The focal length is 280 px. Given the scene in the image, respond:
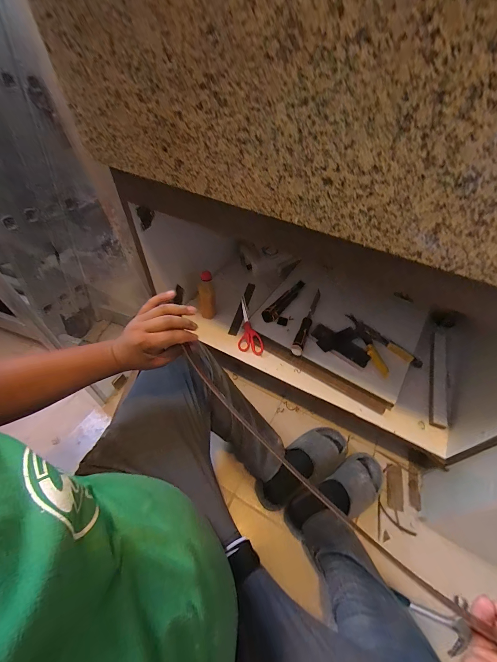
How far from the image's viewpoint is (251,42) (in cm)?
29.9

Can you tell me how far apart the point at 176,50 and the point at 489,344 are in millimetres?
963

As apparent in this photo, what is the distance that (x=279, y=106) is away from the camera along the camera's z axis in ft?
1.065

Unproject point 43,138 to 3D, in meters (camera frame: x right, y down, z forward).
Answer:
(-0.613, -0.578, 0.845)

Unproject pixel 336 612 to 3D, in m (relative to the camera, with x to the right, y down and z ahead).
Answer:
(0.150, 0.479, 0.480)

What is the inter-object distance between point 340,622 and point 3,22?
1.172 metres

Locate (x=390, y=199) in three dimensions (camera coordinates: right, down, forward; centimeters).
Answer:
(16.7, -15.5, 33.3)

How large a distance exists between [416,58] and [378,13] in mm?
48

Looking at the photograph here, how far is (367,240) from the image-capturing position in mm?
379

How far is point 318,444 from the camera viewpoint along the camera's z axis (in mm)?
776

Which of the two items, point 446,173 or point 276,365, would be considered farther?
point 276,365

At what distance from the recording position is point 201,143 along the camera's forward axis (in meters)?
0.415

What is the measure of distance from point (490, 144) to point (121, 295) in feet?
3.694

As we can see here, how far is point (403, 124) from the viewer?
0.919ft

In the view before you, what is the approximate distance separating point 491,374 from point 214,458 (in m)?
0.797

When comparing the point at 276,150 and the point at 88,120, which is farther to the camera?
the point at 88,120

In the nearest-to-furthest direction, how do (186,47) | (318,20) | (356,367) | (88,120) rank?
(318,20), (186,47), (88,120), (356,367)

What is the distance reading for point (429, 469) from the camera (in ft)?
2.552

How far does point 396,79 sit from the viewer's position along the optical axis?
0.263 meters

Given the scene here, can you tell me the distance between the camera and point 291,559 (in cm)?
66.7

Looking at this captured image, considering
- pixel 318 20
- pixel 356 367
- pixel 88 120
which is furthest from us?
pixel 356 367

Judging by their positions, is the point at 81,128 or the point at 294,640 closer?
the point at 294,640

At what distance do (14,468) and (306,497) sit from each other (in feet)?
2.151
